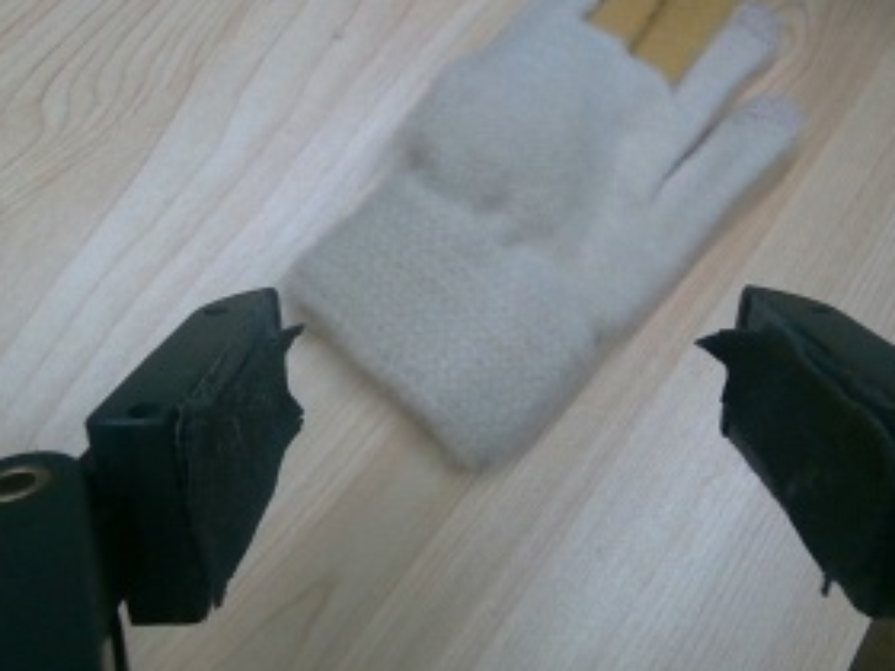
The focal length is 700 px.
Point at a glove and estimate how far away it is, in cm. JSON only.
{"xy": [532, 225], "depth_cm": 19.7}
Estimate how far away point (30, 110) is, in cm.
20.7
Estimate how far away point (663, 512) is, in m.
0.194
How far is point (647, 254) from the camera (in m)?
0.211
